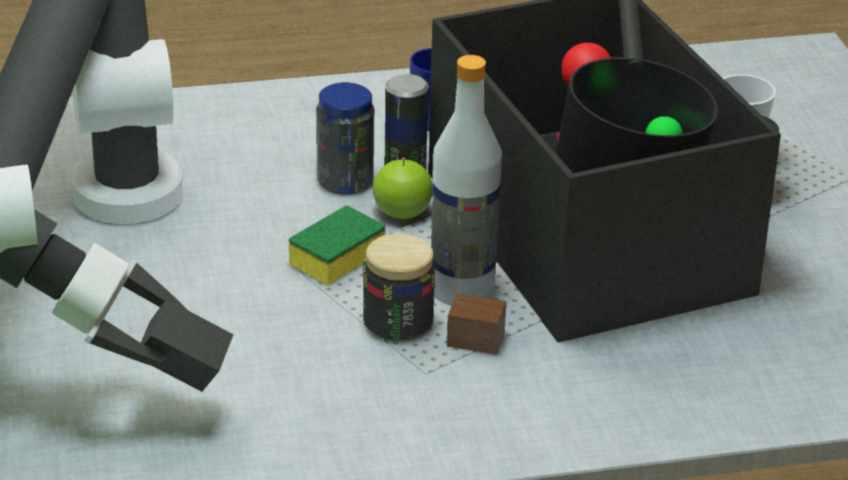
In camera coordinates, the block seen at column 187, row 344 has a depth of 220 cm.
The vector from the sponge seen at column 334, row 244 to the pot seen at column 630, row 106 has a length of 38 cm.
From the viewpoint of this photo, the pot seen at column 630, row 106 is 250 cm away.
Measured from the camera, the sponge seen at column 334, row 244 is 248 cm away.
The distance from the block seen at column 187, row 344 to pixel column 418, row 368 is 28 cm.
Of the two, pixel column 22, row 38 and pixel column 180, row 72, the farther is pixel column 180, row 72.
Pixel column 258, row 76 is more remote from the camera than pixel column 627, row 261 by 222 cm.
